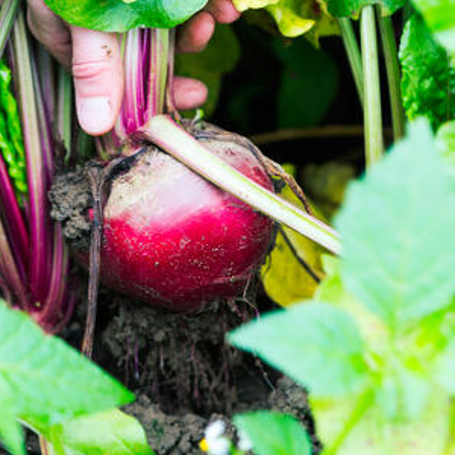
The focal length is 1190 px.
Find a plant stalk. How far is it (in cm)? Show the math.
Position in the image: (235, 181)
Edge pixels: (146, 125), (340, 249)
Size in pixels = √((340 − 146)² + (249 − 125)²) = 230 px
True size ≈ 11.5 cm
Distance from the camera = focal length × true size ÷ size in pixels = 1190 × 11.5 ÷ 230 = 59.5 cm
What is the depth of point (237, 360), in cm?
66.0
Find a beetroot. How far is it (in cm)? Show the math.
Position in the image: (182, 229)
Edge pixels: (102, 261), (272, 190)
Size in pixels = √((272 − 102)² + (261 − 190)²) = 184 px
True size ≈ 9.4 cm
Distance from the camera = focal length × true size ÷ size in pixels = 1190 × 9.4 ÷ 184 = 60.8 cm
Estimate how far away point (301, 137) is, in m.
0.856
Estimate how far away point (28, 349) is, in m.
0.438
